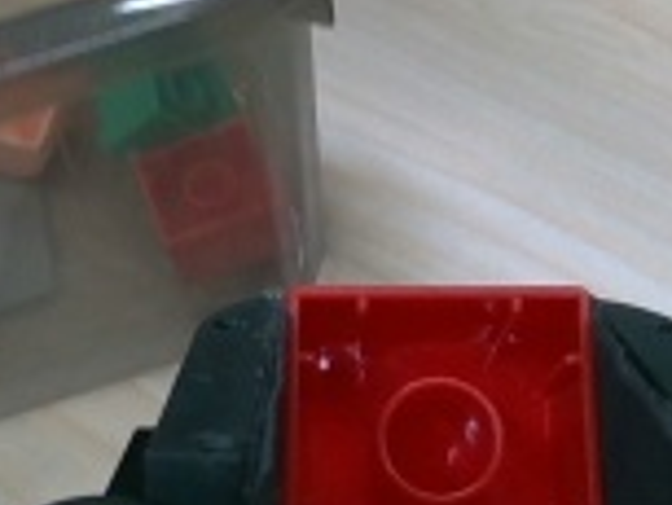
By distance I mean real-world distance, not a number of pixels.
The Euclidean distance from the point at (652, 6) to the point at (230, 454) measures 25.7 cm.
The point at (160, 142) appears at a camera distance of 16.5 cm.
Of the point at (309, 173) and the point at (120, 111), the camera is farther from the point at (309, 173).
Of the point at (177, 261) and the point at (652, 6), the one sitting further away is the point at (652, 6).
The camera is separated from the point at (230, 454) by 7.3 cm.
